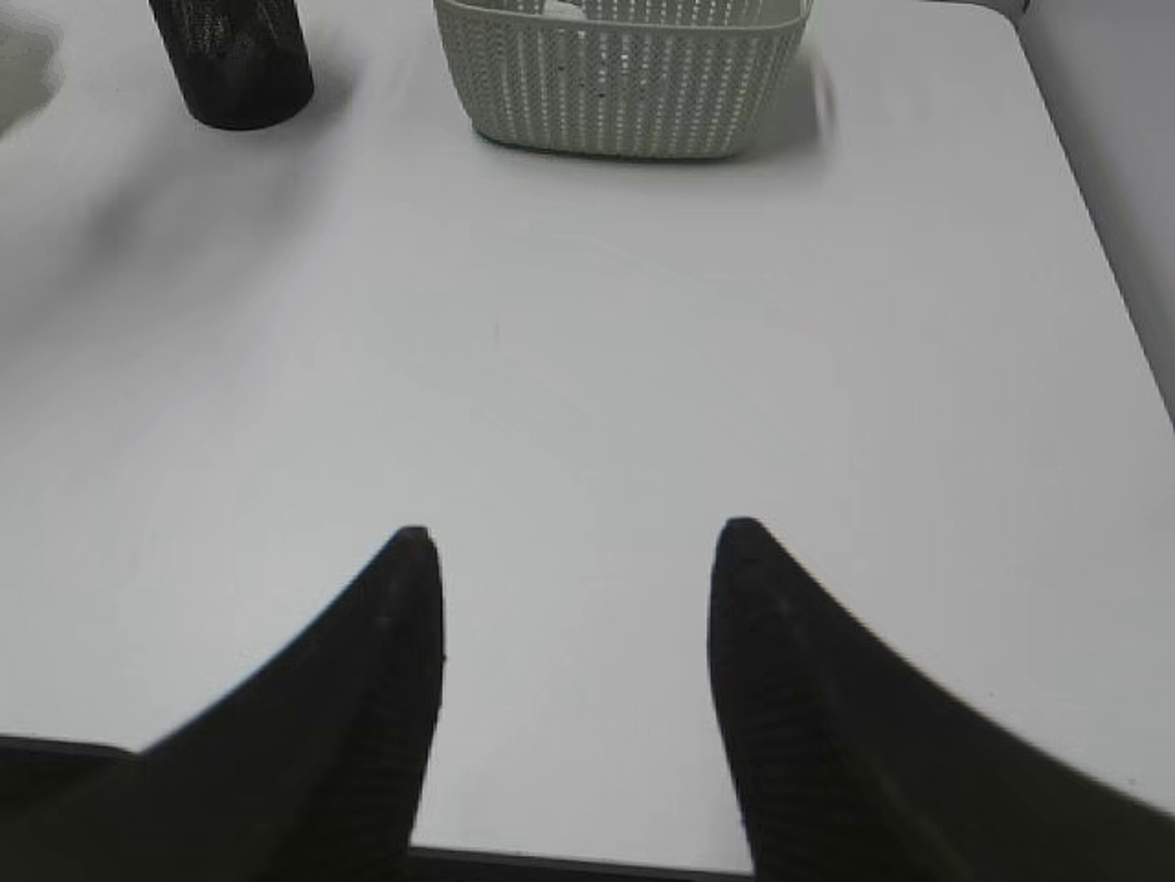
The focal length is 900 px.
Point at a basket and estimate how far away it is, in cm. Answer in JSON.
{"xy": [606, 78], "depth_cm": 47.0}
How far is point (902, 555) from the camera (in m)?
0.366
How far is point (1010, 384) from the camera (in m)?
0.421
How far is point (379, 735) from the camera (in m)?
0.086
